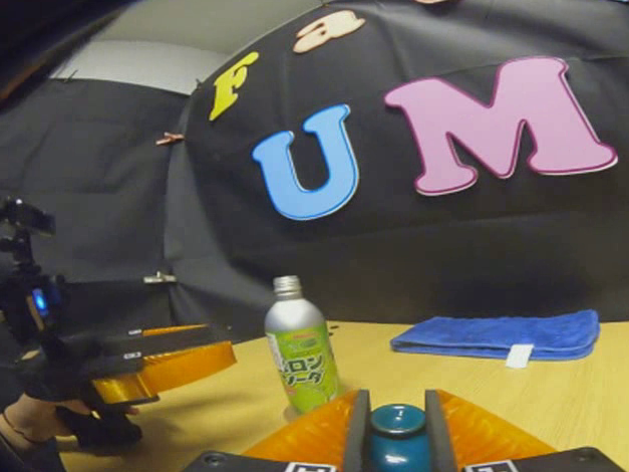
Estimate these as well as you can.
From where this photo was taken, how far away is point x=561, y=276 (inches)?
The camera is 15.1 inches from point x=561, y=276.
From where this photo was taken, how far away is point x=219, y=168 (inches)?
The camera is 37.7 inches from point x=219, y=168.
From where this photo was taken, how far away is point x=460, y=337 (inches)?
The camera is 17.3 inches from point x=460, y=337.
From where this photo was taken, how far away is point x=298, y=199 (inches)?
The camera is 29.8 inches from point x=298, y=199.
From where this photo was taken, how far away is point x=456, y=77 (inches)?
The camera is 17.4 inches from point x=456, y=77.
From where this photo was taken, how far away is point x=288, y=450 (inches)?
The camera is 3.0 inches from point x=288, y=450.
